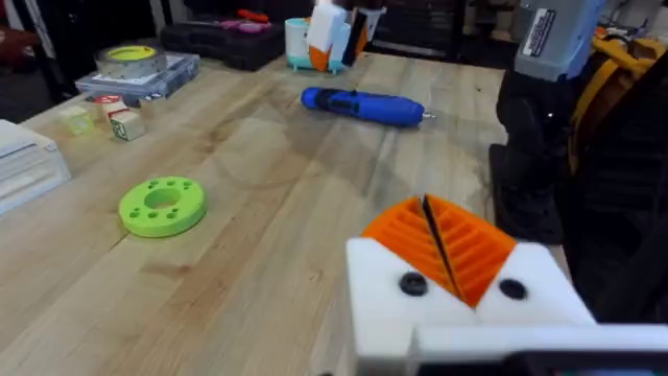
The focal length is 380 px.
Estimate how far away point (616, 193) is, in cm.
126.9
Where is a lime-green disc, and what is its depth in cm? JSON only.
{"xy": [163, 205], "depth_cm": 43.2}
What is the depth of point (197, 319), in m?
0.323
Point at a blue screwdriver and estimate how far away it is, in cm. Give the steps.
Position in the image: (398, 111)
Edge pixels: (303, 92), (430, 118)
Apparent span = √((430 − 303)² + (118 − 92)²) = 130 px
Real span ≈ 22.2 cm
Depth = focal length × real span / apparent span = 380 × 22.2 / 130 = 64.9 cm
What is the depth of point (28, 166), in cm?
43.9
